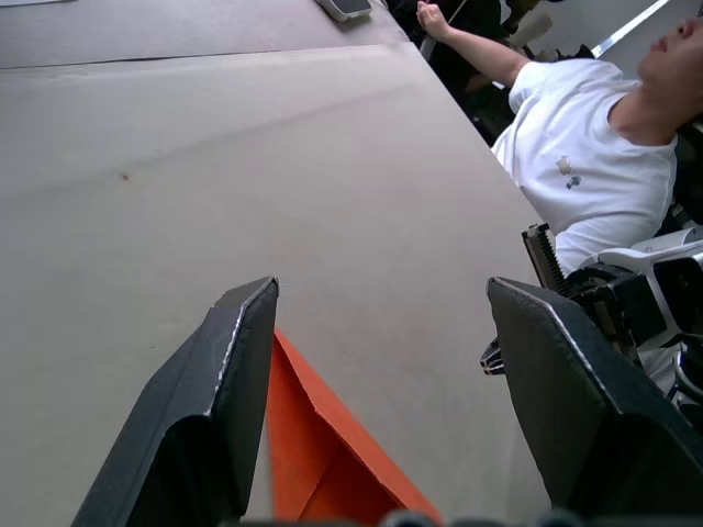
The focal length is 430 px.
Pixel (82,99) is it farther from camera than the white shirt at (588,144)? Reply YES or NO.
NO
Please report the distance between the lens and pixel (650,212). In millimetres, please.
775 millimetres
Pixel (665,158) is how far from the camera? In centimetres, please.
78.4 centimetres
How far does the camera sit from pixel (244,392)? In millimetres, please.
70 millimetres
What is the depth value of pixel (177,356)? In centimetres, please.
6.8 centimetres
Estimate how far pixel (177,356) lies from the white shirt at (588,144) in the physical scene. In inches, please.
36.4 inches
